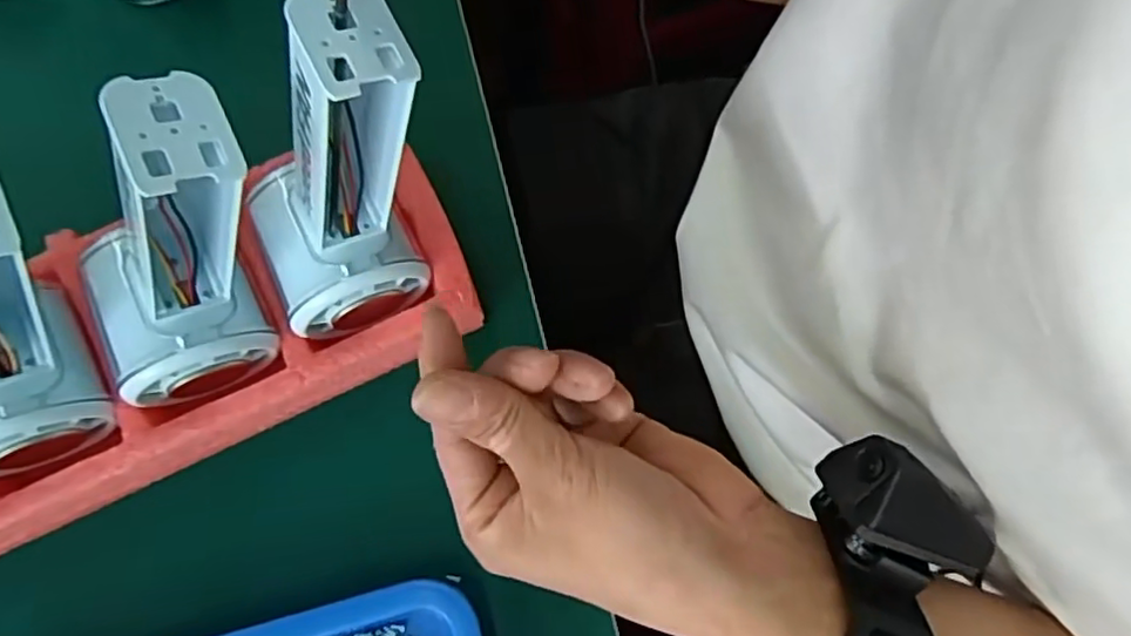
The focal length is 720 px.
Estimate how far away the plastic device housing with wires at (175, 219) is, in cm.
23.4
